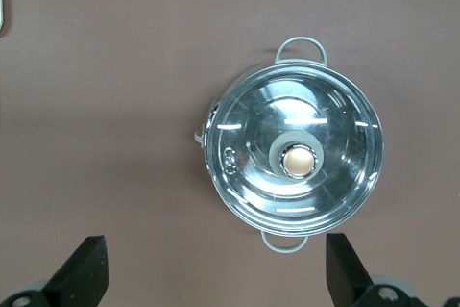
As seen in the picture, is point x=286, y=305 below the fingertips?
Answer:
Yes
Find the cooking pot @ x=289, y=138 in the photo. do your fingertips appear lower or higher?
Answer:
Lower
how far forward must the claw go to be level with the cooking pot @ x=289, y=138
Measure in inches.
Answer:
12.1in
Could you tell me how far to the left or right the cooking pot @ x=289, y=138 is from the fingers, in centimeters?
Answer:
Right: 7.5cm
